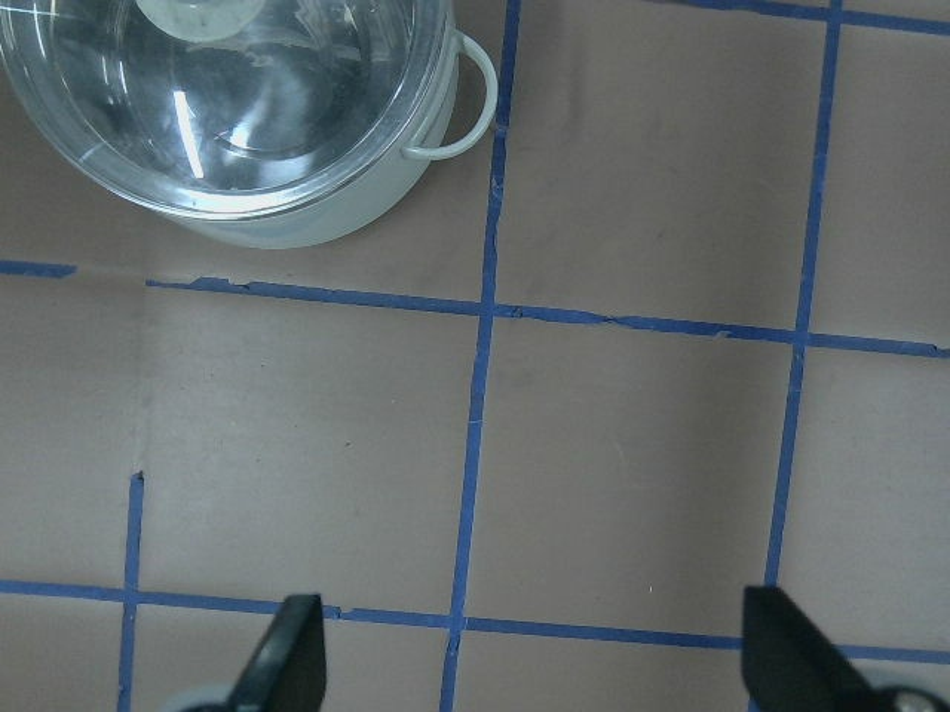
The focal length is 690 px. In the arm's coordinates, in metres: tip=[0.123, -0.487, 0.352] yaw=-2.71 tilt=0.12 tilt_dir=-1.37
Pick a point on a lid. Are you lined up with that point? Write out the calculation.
Lid: at (213, 110)
Spot straight below the gripper: (483, 435)
Error right in the image ≈ -0.167 m
Error up in the image ≈ 0.216 m
Image right, in the arm's axes = (cos(yaw), sin(yaw)) = (cos(-2.71), sin(-2.71)) = (-0.908, -0.418)
Image up, in the arm's axes = (-sin(yaw), cos(yaw)) = (0.418, -0.908)
Move = error right * image right + error up * image up = -0.167 * (-0.908, -0.418) + 0.216 * (0.418, -0.908) = (0.242, -0.126) m
New position = tip + move = (0.123, -0.487) + (0.242, -0.126) = (0.365, -0.613) m
Distance to move = sqrt(0.242^2 + (-0.126)^2) = 0.273 m
Lined up (within 0.02 m)? 0.273 >= 0.02, so no
